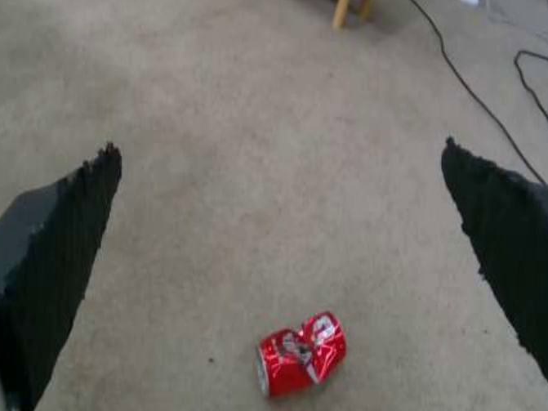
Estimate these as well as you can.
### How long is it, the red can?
12.7cm

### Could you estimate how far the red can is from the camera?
53.0cm

